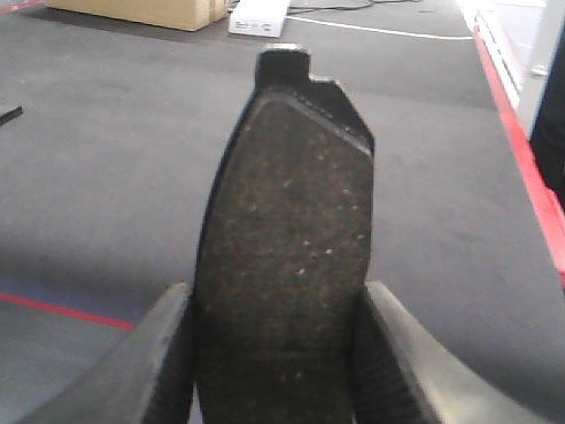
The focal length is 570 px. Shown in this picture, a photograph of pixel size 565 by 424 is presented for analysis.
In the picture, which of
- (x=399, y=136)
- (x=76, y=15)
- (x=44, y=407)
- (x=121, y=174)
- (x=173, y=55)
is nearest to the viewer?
(x=44, y=407)

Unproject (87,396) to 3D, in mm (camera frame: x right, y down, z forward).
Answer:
(-27, 26, 80)

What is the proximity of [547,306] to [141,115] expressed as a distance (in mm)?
677

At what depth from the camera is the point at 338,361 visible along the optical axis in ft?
0.393

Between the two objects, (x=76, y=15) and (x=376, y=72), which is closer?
(x=376, y=72)

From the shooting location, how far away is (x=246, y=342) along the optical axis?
0.118 meters

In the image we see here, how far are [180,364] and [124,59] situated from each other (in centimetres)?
122.2

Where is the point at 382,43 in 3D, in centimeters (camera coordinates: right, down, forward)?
(28.2, -47.5, 157.6)

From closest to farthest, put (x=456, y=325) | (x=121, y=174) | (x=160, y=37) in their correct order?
(x=456, y=325)
(x=121, y=174)
(x=160, y=37)

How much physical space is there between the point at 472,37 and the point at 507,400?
71.72 inches

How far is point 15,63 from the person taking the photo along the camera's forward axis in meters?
1.137

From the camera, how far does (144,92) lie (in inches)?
41.60

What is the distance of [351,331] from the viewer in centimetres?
11.9

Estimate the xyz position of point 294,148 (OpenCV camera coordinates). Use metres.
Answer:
(0.002, -0.013, 0.113)

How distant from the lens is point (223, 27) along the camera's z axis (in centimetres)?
156.9

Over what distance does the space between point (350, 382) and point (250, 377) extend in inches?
0.81

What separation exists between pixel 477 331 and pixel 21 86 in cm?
87.9

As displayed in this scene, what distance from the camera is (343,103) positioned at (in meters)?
0.118

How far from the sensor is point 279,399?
0.121 m

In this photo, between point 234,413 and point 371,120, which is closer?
point 234,413

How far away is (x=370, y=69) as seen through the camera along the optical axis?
133.7 cm

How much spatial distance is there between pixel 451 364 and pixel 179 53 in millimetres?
1305

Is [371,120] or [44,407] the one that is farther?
[371,120]
